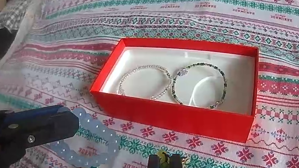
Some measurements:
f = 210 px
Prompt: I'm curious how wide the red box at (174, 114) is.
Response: 11.0 centimetres

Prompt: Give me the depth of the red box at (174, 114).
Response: 20.6 centimetres

